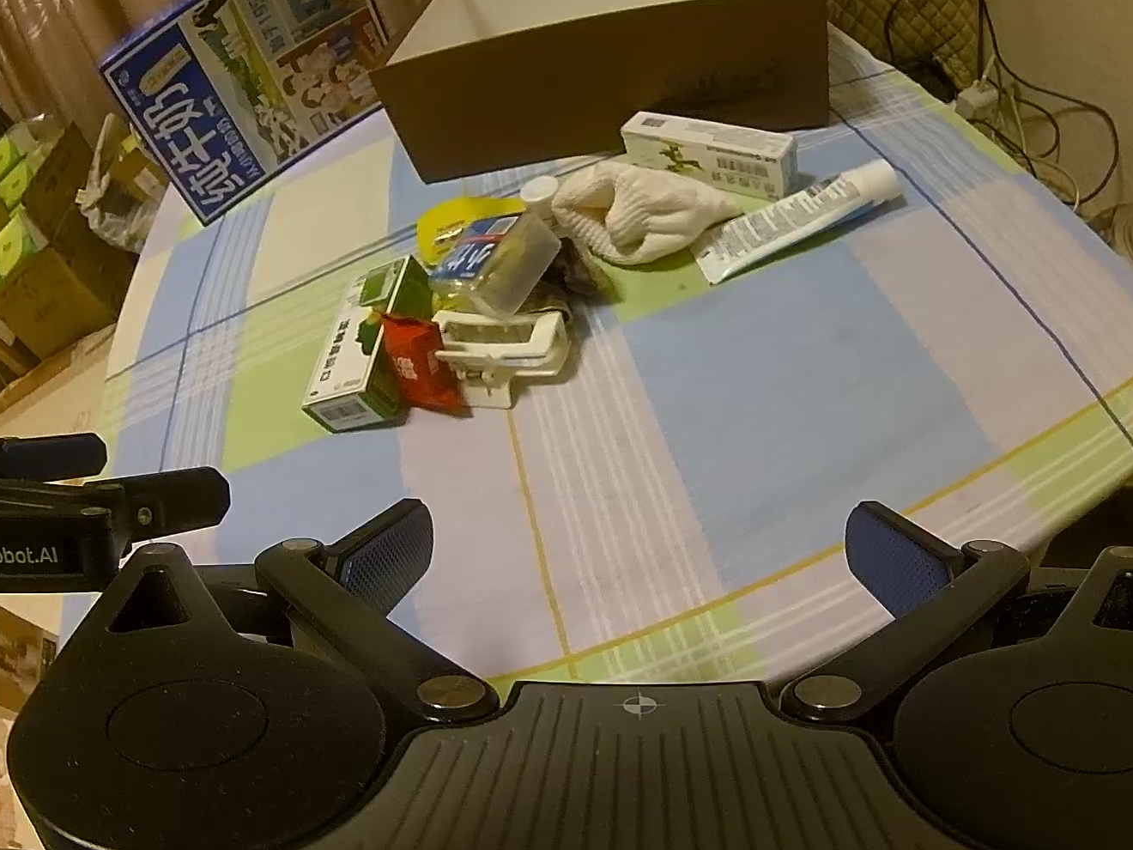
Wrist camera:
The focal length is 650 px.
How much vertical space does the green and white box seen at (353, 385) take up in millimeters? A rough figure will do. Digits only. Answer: 37
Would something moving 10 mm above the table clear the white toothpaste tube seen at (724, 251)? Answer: No
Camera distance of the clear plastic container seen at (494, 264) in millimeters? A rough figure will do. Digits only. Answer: 334
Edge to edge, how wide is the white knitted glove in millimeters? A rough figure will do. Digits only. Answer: 59
